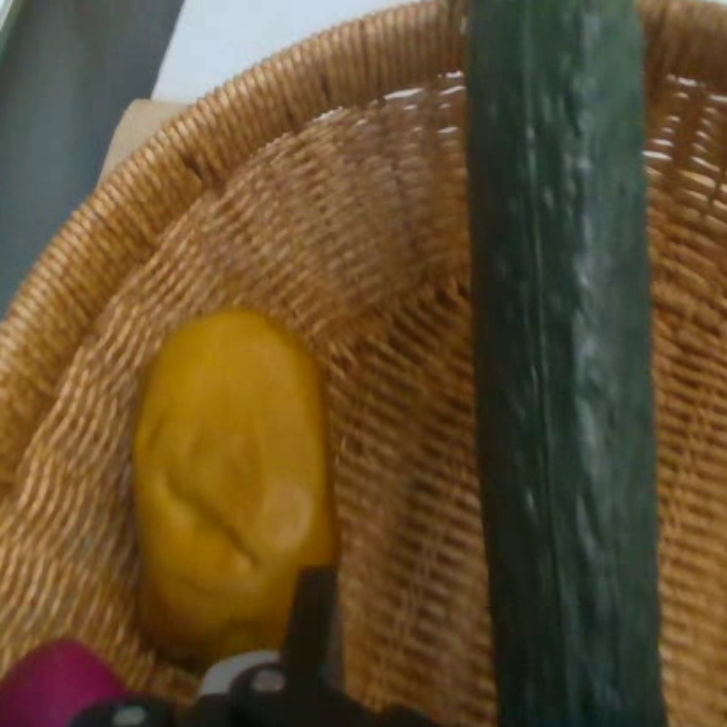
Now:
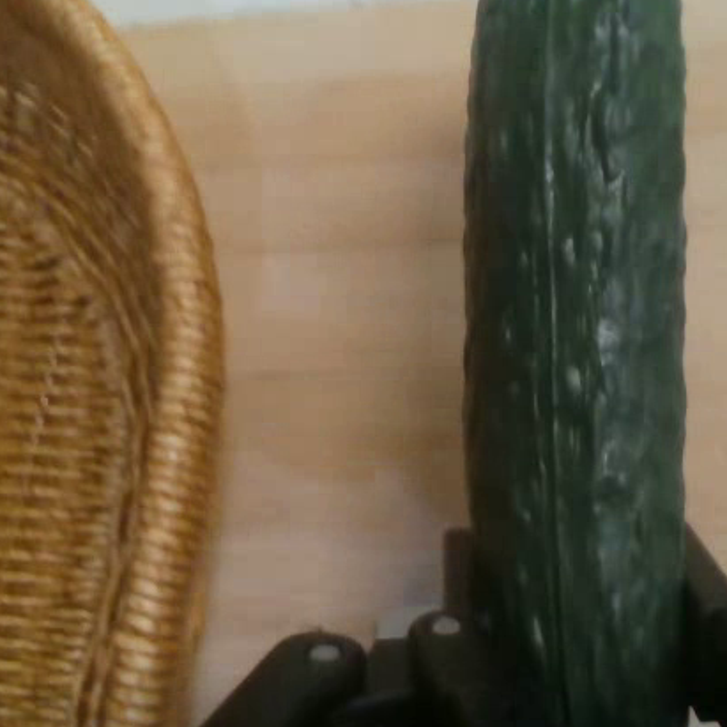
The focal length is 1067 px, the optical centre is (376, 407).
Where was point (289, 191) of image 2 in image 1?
out of view
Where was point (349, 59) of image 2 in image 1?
out of view
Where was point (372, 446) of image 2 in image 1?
out of view
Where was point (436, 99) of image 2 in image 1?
out of view
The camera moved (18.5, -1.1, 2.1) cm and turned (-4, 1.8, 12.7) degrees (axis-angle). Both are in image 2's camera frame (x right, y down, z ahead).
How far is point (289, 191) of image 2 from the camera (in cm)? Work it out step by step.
Same point in image 1: out of view, so can't triangulate
Depth ≈ 26.3 cm
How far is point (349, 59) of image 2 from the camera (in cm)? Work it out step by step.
Same point in image 1: out of view, so can't triangulate
Depth ≈ 26.8 cm
